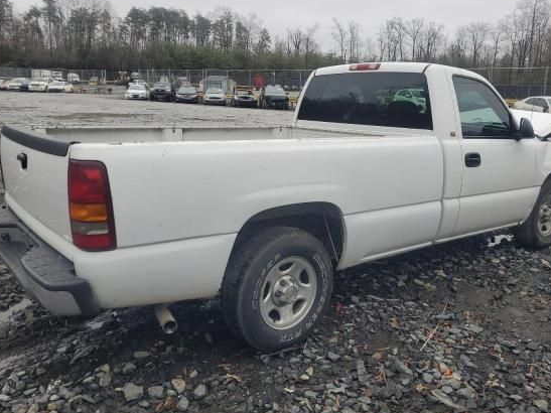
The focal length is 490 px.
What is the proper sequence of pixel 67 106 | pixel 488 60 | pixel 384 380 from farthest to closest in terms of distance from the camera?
pixel 488 60
pixel 67 106
pixel 384 380

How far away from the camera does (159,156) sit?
2499mm

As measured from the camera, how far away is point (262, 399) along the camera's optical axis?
9.00 ft

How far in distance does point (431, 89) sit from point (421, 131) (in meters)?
0.37

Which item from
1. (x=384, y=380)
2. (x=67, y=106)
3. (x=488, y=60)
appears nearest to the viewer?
(x=384, y=380)

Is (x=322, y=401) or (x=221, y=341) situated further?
(x=221, y=341)

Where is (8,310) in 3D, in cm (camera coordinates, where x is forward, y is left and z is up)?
(372, 199, -78)

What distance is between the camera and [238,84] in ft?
146

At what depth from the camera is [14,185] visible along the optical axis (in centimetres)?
333

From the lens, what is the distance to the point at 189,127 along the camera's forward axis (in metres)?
4.72

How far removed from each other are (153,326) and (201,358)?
1.81 ft

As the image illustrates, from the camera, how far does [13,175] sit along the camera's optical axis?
3324 mm

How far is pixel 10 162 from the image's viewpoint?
335 centimetres

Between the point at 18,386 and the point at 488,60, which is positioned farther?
the point at 488,60

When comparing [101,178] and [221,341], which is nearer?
[101,178]

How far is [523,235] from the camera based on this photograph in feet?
16.8

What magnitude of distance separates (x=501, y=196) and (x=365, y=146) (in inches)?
73.3

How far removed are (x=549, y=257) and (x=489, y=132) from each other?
1.69 meters

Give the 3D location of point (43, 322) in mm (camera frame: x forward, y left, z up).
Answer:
(3550, 1651, -829)

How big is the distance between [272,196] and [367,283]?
178cm

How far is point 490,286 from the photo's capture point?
14.2 feet

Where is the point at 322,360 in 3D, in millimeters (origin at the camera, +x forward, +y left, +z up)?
(3125, -304, -980)

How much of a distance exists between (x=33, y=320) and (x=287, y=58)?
3130 inches
